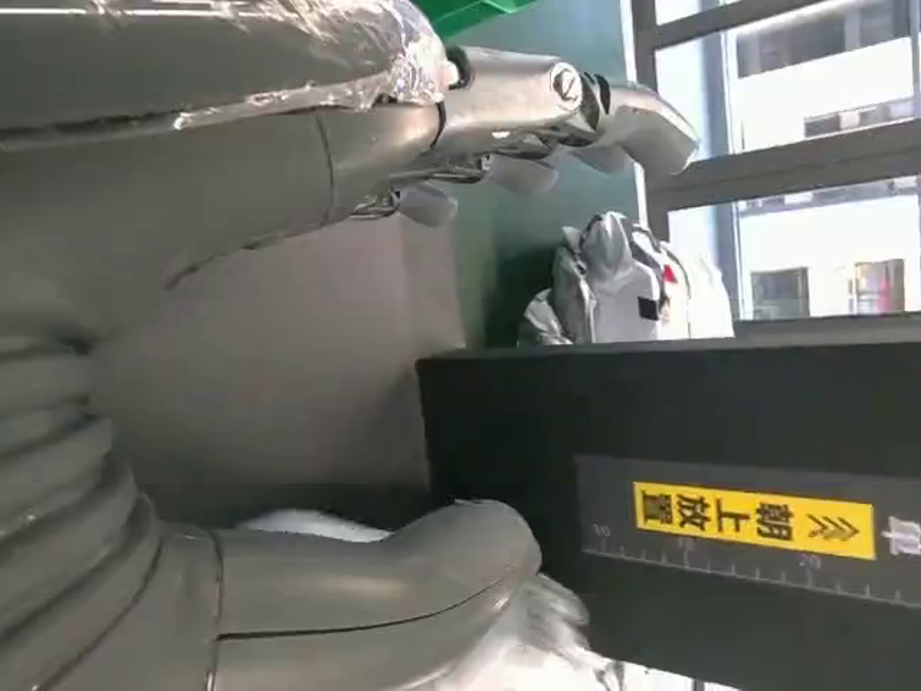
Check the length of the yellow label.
~3.7 in
